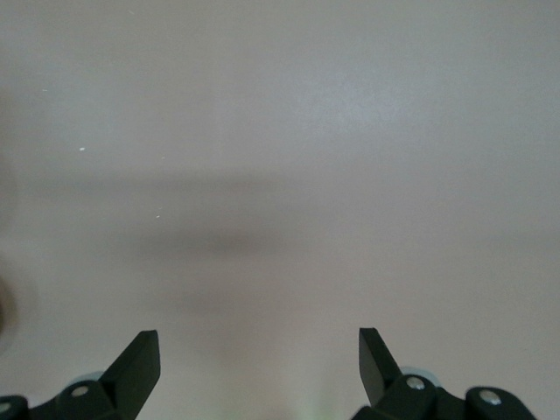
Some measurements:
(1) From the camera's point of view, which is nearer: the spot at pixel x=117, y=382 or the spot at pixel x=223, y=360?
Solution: The spot at pixel x=117, y=382
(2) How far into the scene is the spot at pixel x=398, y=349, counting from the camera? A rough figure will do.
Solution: 599 millimeters
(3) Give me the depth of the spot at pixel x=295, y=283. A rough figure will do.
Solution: 579 millimeters
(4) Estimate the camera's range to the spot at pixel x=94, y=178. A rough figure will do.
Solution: 550 millimeters
